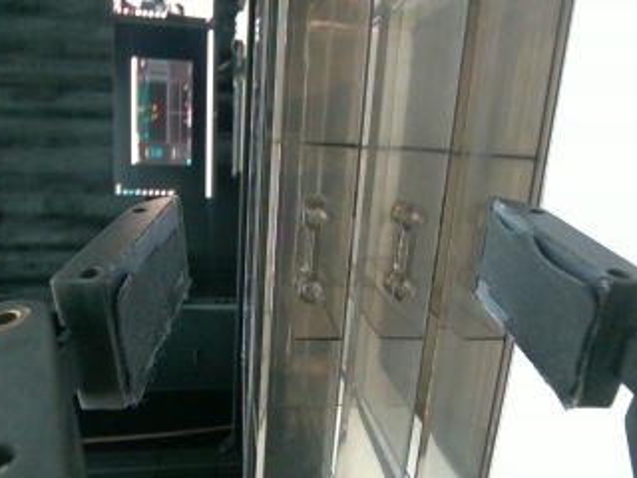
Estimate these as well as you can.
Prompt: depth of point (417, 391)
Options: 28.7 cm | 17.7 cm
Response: 17.7 cm

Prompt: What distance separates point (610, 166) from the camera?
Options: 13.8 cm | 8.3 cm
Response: 13.8 cm

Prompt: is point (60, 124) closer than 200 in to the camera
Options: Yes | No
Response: Yes

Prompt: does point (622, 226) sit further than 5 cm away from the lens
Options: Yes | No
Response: Yes

